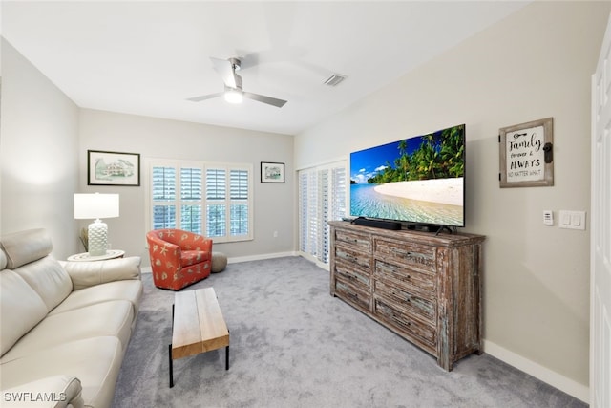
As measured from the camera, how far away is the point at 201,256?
382 cm

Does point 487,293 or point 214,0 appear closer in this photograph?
point 214,0

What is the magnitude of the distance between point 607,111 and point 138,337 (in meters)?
3.46

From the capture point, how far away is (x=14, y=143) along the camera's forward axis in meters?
2.31

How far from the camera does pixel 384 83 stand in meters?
3.03

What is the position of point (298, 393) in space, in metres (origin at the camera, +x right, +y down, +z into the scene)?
(-0.05, 1.25, 1.67)

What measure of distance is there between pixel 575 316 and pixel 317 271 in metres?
3.16

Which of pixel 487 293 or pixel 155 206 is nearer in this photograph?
pixel 487 293

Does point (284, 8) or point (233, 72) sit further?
point (233, 72)

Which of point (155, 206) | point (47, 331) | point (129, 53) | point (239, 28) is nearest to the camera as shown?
point (47, 331)

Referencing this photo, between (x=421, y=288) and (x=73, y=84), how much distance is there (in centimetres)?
448

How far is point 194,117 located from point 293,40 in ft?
9.02

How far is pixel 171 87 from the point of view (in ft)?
10.3

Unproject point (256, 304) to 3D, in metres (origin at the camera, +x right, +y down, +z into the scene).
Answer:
(-0.59, 1.21, 3.04)

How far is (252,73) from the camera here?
2.78 metres

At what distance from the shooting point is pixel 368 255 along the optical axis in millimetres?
2621

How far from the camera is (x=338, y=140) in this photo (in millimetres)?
4020

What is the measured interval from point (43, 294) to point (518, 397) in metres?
3.40

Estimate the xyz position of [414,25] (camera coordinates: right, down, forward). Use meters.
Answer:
(0.88, -1.44, 2.03)

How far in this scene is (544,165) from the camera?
175 centimetres

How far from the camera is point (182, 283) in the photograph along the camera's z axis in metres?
3.53

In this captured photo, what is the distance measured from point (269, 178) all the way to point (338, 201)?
1.83 meters

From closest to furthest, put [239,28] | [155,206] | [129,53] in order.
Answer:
[239,28], [129,53], [155,206]
